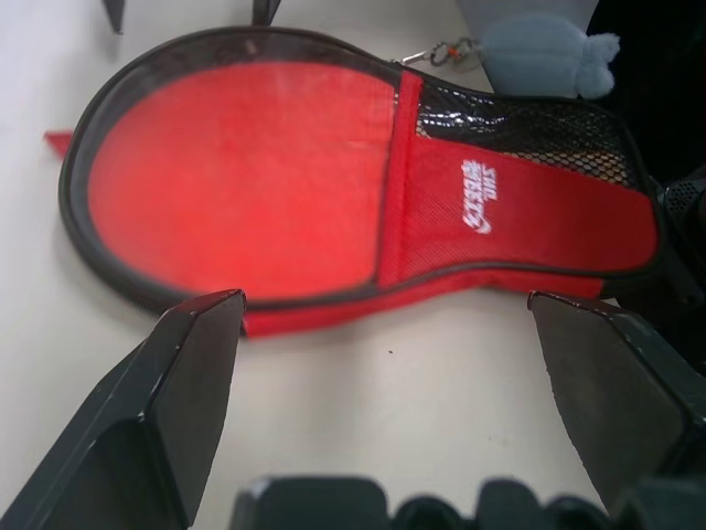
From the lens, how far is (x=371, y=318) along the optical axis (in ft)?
0.543

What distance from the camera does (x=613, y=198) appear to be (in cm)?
19.1

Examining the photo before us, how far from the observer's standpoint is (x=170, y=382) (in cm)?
6.3

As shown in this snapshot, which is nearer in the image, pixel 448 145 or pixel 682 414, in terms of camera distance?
pixel 682 414

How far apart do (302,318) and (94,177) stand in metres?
0.105

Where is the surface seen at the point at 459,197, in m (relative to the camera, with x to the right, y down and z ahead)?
(0.044, -0.030, 0.181)

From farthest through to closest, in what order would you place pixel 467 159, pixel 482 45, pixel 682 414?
pixel 482 45
pixel 467 159
pixel 682 414

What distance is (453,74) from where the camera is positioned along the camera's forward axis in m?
0.236

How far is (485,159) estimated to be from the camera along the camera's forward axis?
193 millimetres

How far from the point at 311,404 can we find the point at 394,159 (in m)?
0.107

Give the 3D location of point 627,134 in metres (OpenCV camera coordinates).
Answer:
(0.135, -0.067, 0.212)

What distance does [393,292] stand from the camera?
0.529ft

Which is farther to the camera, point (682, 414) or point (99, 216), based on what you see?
point (99, 216)

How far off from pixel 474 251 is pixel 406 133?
0.066 metres

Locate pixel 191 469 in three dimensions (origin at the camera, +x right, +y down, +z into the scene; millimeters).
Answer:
(-26, 32, 69)

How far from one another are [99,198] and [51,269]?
1.30 inches

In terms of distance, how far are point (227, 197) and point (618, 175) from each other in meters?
0.176

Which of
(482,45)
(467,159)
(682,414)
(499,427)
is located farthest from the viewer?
(482,45)

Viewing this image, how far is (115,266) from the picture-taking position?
0.519 ft

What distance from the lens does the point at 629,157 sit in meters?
0.204

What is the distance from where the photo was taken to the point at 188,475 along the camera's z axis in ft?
0.223

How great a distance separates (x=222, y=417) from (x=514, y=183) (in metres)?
0.155

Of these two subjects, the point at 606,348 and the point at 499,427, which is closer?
the point at 606,348
